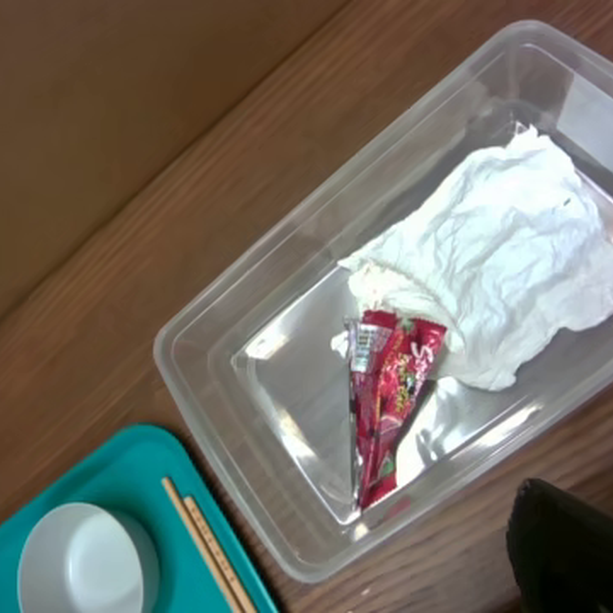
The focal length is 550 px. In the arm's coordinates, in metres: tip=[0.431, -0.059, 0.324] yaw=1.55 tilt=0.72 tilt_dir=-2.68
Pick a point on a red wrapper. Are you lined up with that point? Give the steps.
Red wrapper: at (395, 346)
Spot straight below the gripper: (418, 439)
Error right in the image ≈ -0.006 m
Error up in the image ≈ 0.061 m
Image right, in the arm's axes = (cos(yaw), sin(yaw)) = (cos(1.55), sin(1.55)) = (0.021, 1.000)
Image up, in the arm's axes = (-sin(yaw), cos(yaw)) = (-1.000, 0.021)
Move = error right × image right + error up × image up = -0.006 × (0.021, 1.000) + 0.061 × (-1.000, 0.021) = (-0.061, -0.005) m
New position = tip + move = (0.431, -0.059) + (-0.061, -0.005) = (0.370, -0.064) m
Distance to move = √((-0.061)² + (-0.005)²) = 0.061 m
Lined up (within 0.02 m)? 0.061 ≥ 0.02, so no
